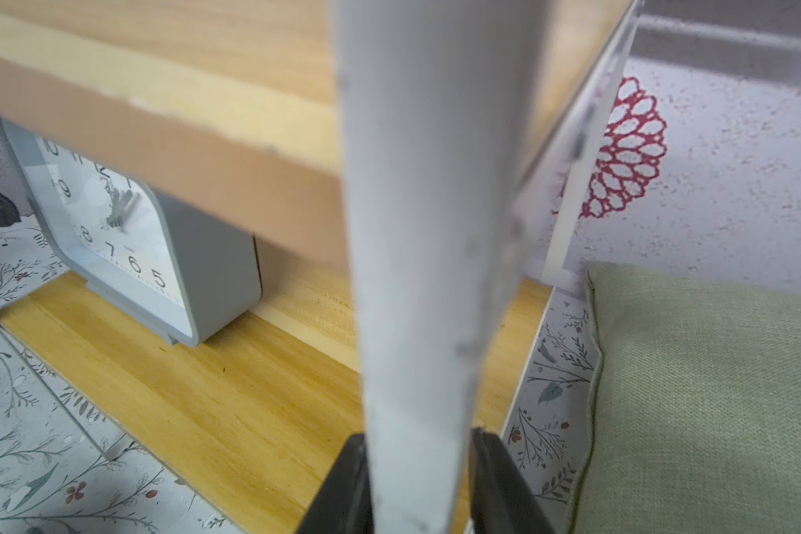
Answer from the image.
<question>How far would the fingers have to move in a straight line to touch the grey clock?</question>
<answer>0.207 metres.</answer>
<question>The white dial near [113, 216] - right of the hand or not? (Y/N)</question>
<answer>N.</answer>
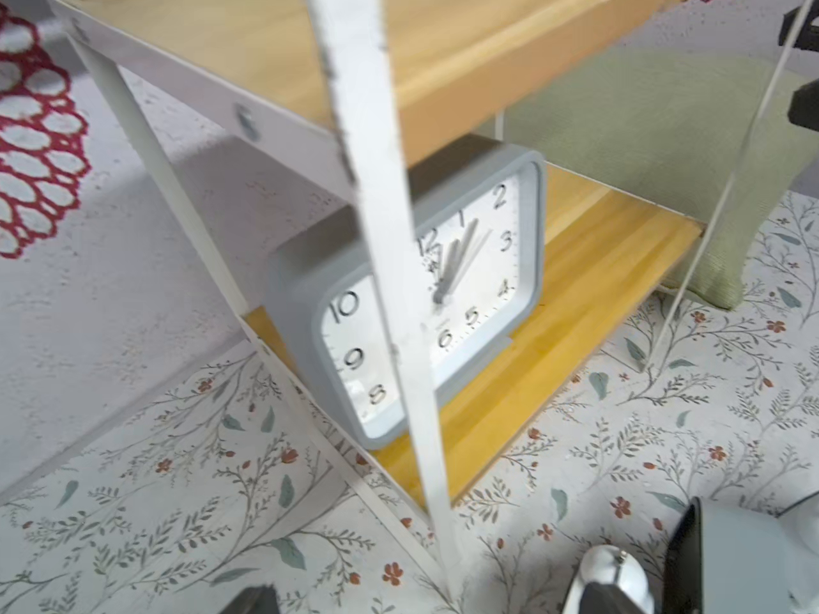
<question>How far would the fingers have to move in a straight line to touch the white dial?</question>
<answer>0.161 metres.</answer>
<question>The grey clock - right of the hand or not? (Y/N)</question>
<answer>Y.</answer>
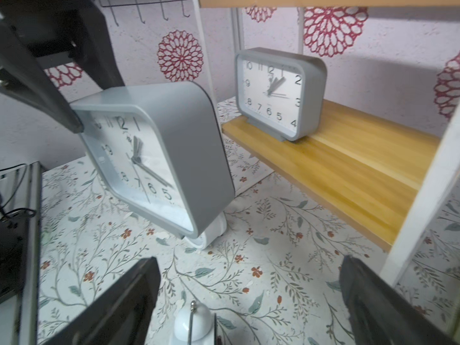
<question>How far would the fingers have to move in a straight line to touch the grey clock near [280, 79]?</question>
<answer>0.239 metres.</answer>
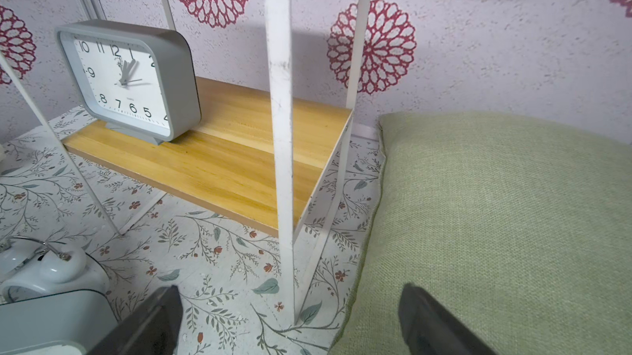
<question>How far would the fingers have to move in a straight line to touch the grey clock?</question>
<answer>0.271 metres.</answer>
